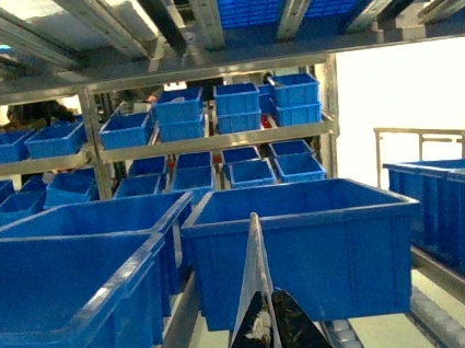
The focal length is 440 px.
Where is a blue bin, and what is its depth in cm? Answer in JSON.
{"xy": [355, 278], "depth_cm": 66.5}
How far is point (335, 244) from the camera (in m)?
0.649
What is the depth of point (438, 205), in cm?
81.0
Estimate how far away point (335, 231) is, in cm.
64.3
